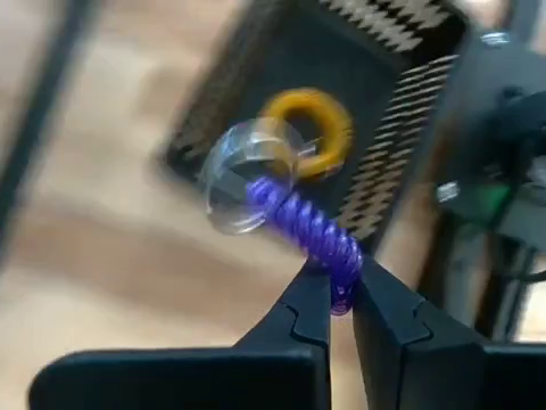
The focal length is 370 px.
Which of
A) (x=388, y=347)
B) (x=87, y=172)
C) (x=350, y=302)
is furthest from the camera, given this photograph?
(x=87, y=172)

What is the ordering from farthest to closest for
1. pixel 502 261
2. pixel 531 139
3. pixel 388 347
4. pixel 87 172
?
pixel 502 261
pixel 87 172
pixel 531 139
pixel 388 347

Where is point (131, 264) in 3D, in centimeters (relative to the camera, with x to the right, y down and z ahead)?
(-7.8, 3.3, 21.3)

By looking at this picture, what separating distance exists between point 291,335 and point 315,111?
18.4 centimetres

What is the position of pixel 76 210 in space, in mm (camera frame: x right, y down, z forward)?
(-105, 3, 209)

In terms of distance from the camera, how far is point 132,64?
21.5 cm

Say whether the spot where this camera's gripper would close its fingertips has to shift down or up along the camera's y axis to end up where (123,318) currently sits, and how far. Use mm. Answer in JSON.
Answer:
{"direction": "down", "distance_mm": 44}

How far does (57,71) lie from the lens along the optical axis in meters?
0.209

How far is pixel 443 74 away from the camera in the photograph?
0.658 feet

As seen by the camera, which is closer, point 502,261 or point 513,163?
point 513,163

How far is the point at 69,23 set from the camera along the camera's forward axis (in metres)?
0.210

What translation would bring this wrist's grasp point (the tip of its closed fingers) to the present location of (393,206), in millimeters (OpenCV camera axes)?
(45, -17, 90)

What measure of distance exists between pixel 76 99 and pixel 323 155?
141 mm

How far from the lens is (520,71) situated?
0.231m

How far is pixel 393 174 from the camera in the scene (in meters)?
0.206

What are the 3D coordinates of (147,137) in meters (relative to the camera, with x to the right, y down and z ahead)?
(-0.070, -0.038, 0.216)

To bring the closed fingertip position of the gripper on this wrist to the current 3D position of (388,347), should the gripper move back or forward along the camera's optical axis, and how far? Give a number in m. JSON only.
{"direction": "back", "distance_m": 0.044}

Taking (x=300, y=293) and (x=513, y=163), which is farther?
(x=513, y=163)

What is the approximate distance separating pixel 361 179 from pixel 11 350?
0.210 m

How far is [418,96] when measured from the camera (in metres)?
0.214

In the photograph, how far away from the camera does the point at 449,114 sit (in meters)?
0.223

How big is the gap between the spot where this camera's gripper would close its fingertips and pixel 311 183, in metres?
0.125

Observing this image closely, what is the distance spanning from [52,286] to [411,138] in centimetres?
21.2

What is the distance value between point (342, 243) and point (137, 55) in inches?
7.06

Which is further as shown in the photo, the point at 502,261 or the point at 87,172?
the point at 502,261

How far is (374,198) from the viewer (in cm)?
21.0

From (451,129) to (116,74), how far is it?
20.1 cm
